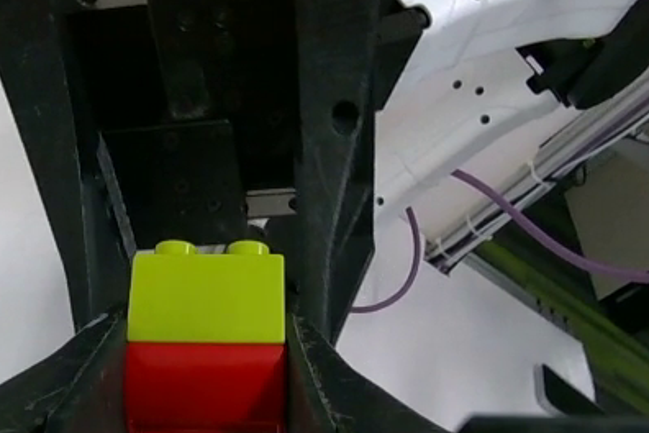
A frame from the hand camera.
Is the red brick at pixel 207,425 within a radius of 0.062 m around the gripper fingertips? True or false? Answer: true
